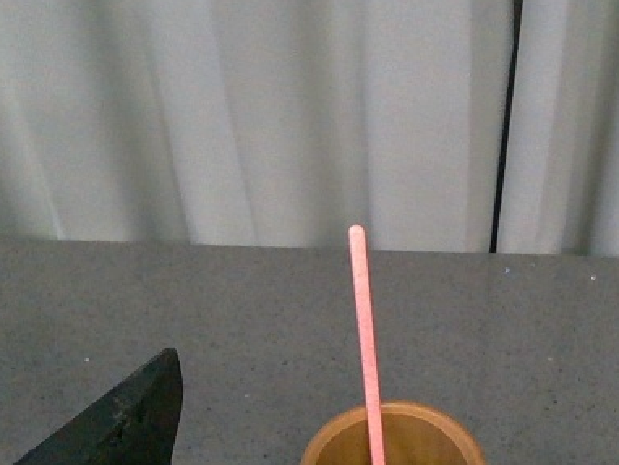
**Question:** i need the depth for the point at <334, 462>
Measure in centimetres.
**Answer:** 29.7 centimetres.

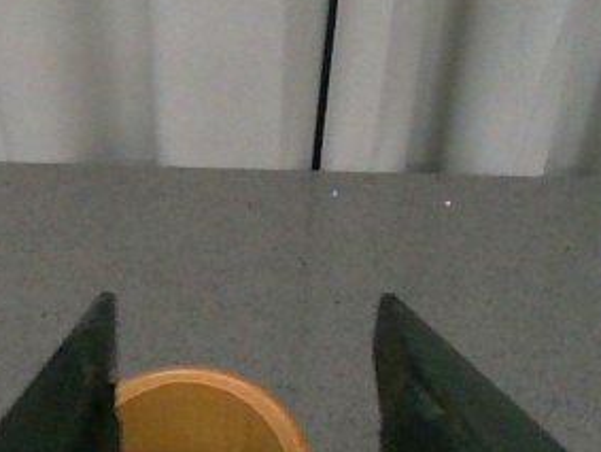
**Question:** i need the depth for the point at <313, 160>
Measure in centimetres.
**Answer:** 68.7 centimetres.

